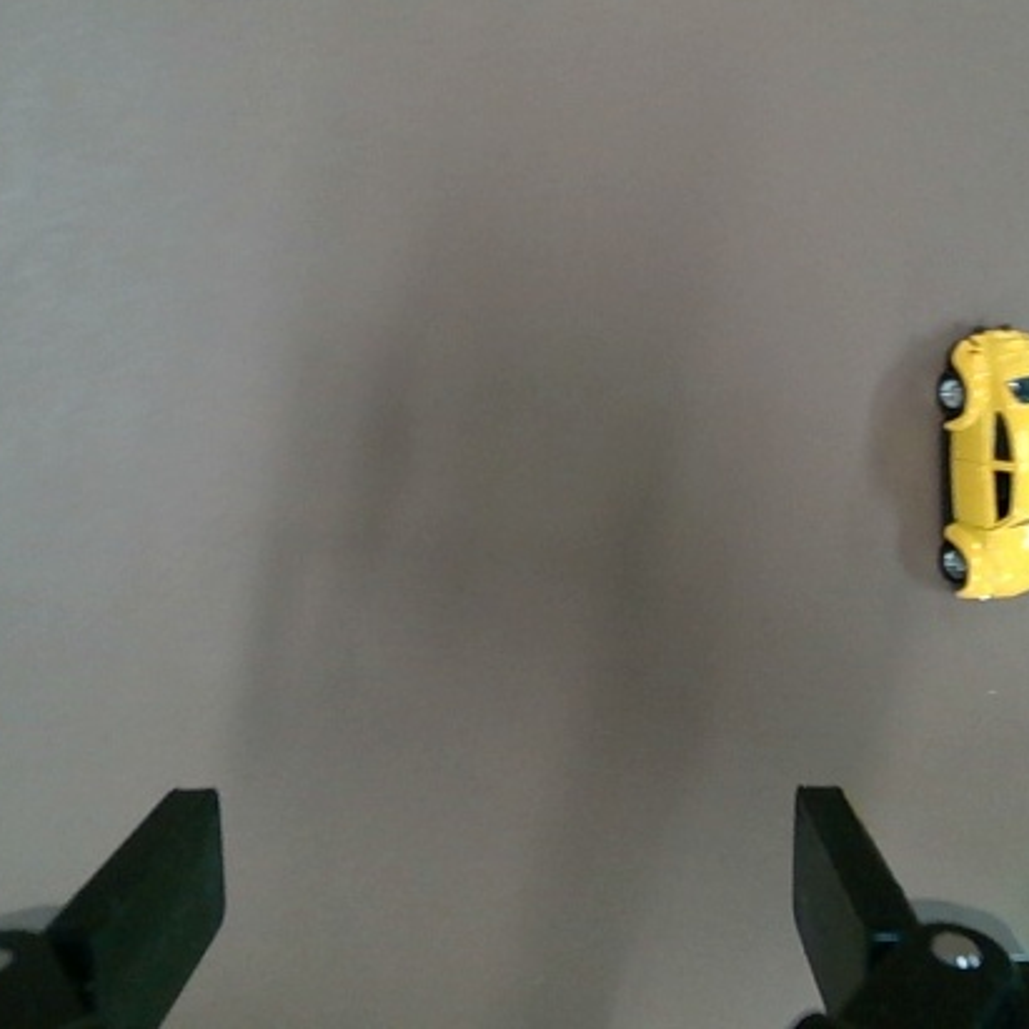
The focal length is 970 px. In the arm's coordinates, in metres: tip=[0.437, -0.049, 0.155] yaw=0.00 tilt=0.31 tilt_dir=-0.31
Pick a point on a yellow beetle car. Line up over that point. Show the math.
Yellow beetle car: pixel (1017, 479)
Going straight down, the gripper lands at: (393, 545)
Offset right in the picture ≈ 0.222 m
Offset up in the picture ≈ 0.010 m
Picture right, in the arm's axes = (cos(yaw), sin(yaw)) = (cos(0.00), sin(0.00)) = (1.000, 0.000)
Picture up, in the arm's axes = (-sin(yaw), cos(yaw)) = (0.000, 1.000)
Move = offset right · picture right + offset up · picture up = 0.222 · (1.000, 0.000) + 0.010 · (0.000, 1.000) = (0.222, 0.010) m
Target = tip + move = (0.437, -0.049) + (0.222, 0.010) = (0.659, -0.039) m
Length of the move = √(0.222² + 0.010²) = 0.222 m
Lined up before the move (within 0.02 m)? 0.222 ≥ 0.02, so no
